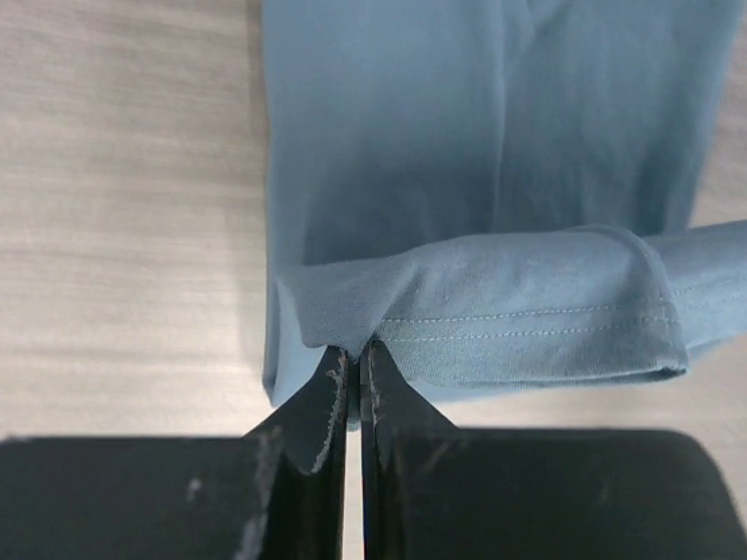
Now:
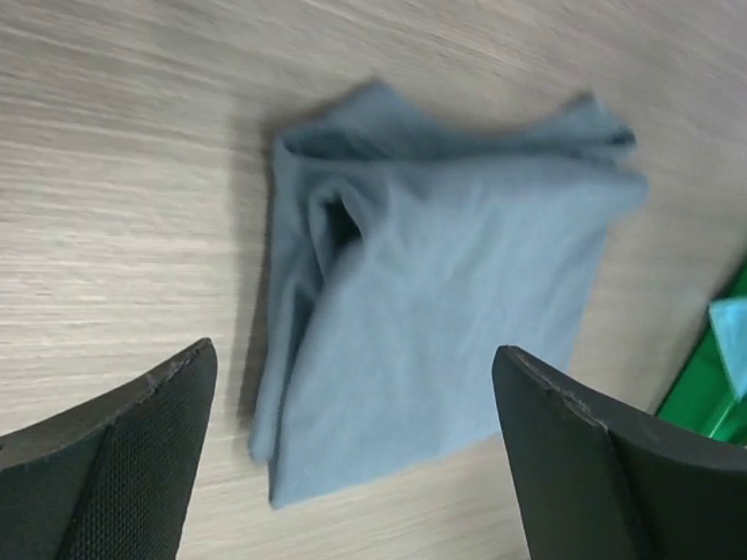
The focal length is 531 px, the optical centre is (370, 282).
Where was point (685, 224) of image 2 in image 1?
out of view
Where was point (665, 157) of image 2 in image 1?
out of view
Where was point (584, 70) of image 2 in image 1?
out of view
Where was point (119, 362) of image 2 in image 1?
[99, 168]
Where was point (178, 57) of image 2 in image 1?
out of view
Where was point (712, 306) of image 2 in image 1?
out of view
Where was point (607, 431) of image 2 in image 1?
on the gripper
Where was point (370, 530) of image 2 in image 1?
hidden
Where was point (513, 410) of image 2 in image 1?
on the gripper
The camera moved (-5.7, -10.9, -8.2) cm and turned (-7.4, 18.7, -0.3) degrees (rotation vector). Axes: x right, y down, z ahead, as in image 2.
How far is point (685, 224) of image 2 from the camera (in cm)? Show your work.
Match in image 1: out of view, so can't triangulate
Depth: about 45.3 cm
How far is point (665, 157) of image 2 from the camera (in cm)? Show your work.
Match in image 1: out of view, so can't triangulate
Depth: about 39.2 cm
